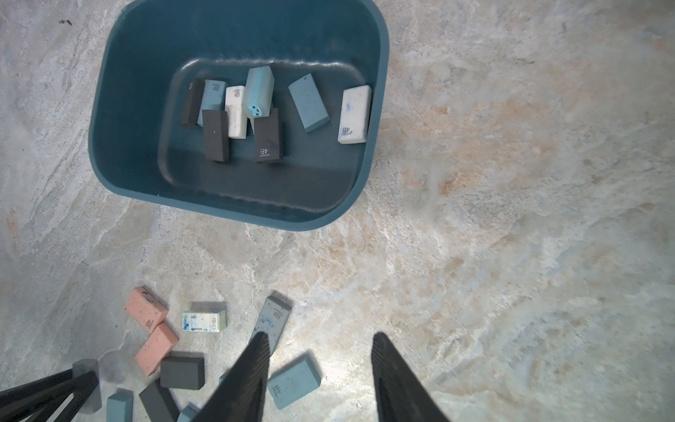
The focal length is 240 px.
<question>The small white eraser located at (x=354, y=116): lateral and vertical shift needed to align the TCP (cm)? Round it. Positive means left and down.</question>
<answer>-3, -6</answer>
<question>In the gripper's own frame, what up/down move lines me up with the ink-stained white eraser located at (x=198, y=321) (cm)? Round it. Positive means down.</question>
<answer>10</answer>
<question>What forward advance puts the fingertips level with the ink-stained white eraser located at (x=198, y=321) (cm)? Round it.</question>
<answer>10</answer>
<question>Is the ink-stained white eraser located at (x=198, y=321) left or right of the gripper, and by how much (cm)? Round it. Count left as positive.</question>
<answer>12</answer>
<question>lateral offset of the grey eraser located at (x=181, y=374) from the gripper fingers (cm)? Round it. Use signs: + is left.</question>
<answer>14</answer>
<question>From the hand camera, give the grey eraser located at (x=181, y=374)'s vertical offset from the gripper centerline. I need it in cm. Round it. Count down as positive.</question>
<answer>15</answer>
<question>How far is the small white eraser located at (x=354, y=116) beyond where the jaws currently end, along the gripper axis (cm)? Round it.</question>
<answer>16</answer>
